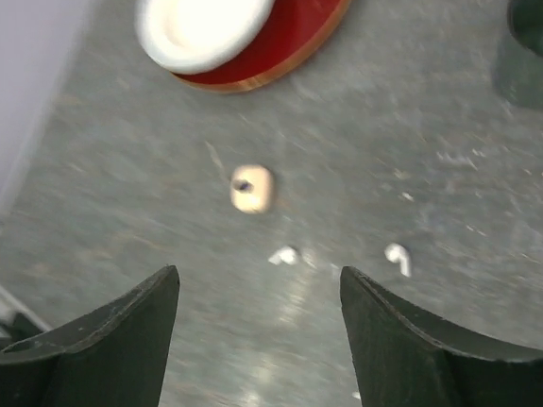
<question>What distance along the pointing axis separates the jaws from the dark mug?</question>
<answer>197 mm.</answer>
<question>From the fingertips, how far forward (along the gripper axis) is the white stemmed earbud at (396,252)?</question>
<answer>132 mm.</answer>
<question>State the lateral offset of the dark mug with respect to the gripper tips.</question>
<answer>214 mm right.</answer>
